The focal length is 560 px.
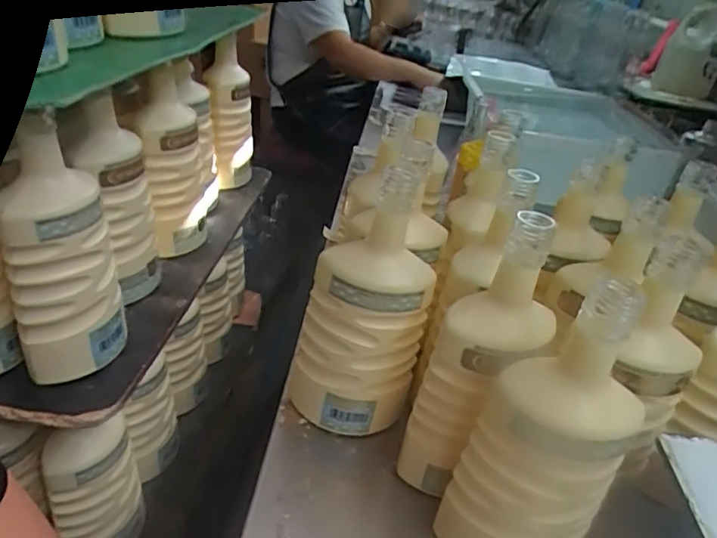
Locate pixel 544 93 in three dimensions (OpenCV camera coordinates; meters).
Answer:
(0.321, -0.303, 0.961)

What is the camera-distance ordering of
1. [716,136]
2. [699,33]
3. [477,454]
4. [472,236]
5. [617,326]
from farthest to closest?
[699,33] > [716,136] > [472,236] > [477,454] > [617,326]

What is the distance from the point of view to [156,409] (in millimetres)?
683

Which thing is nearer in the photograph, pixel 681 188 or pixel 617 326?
pixel 617 326

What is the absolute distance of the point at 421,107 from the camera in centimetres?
60.4

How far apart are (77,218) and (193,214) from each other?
0.815 ft

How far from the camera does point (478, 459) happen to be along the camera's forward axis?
0.39 metres

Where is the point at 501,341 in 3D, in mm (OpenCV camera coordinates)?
(105, 53, 408)

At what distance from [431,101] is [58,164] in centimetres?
35.6

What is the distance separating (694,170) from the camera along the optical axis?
630 millimetres

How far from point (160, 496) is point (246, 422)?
27.0 cm

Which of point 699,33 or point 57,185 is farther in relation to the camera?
point 699,33

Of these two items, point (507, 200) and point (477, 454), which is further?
point (507, 200)

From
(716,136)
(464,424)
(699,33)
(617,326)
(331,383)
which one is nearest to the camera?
(617,326)

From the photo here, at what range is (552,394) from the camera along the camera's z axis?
360 mm

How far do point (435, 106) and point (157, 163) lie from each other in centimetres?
30.1

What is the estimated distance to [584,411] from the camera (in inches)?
13.88

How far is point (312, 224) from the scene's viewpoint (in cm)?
146.7

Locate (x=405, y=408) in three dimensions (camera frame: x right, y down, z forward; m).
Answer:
(0.046, 0.136, 0.541)

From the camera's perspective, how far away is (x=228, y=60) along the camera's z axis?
0.72 meters

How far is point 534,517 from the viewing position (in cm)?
37.9

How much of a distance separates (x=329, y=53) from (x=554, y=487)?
945 millimetres

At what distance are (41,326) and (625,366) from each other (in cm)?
45.9
